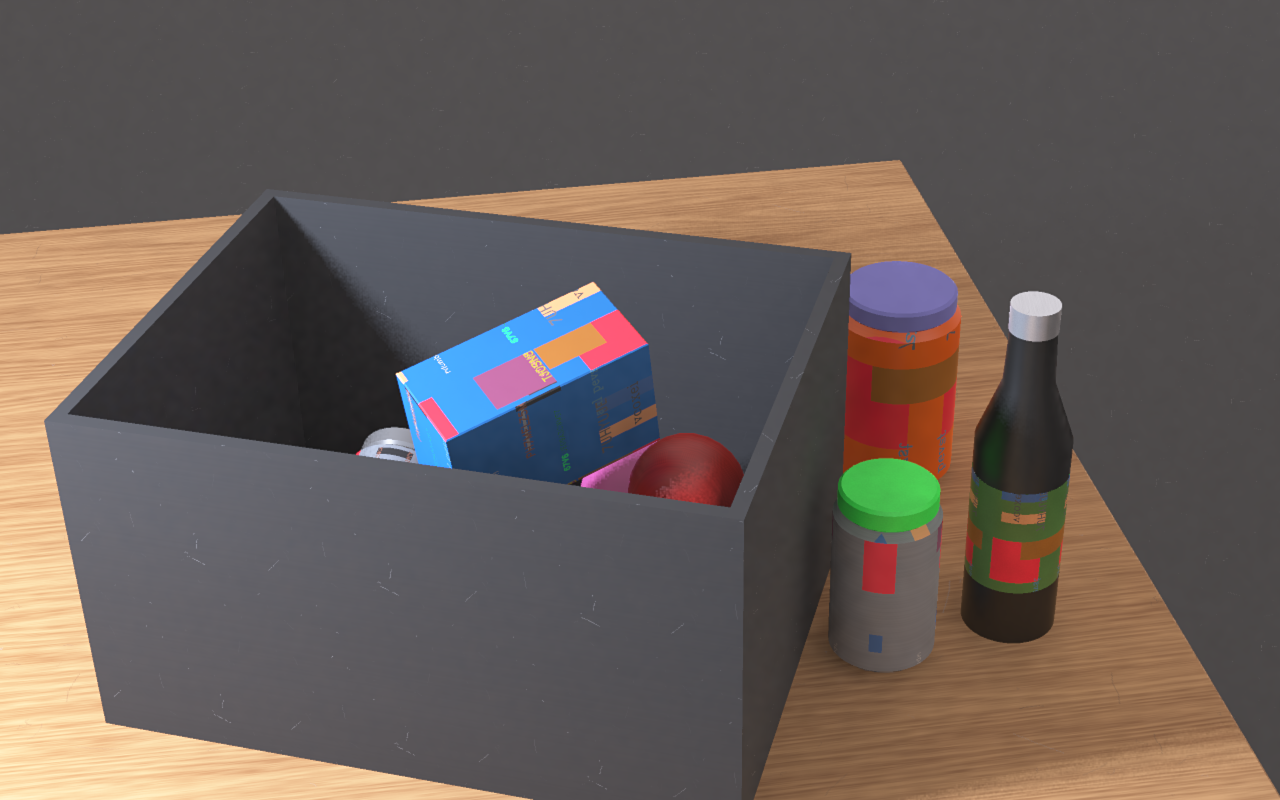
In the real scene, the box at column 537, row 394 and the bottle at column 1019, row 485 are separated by 1.0 feet, point to point.
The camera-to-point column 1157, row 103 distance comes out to 12.7 feet.
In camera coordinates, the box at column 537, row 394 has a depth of 3.7 feet.
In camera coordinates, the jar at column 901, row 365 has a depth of 4.6 feet.
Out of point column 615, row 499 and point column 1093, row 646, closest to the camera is point column 615, row 499.
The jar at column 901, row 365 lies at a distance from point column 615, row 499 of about 1.3 feet.
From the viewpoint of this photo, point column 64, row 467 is 3.8 feet away.
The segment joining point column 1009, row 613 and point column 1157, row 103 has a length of 9.0 feet.
